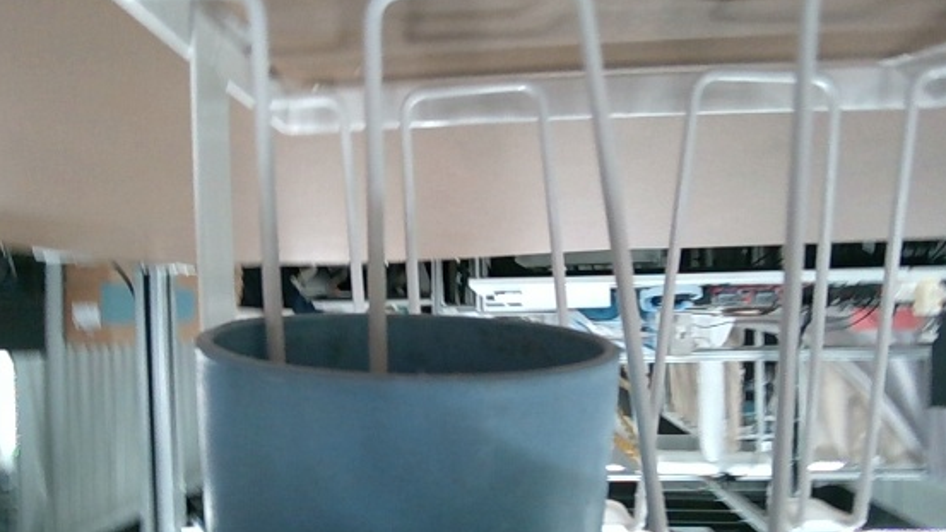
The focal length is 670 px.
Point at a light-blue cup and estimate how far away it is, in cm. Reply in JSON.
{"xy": [406, 515], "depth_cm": 8.6}
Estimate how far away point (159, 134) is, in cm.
28.6
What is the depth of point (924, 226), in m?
0.66
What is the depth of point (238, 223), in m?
0.53
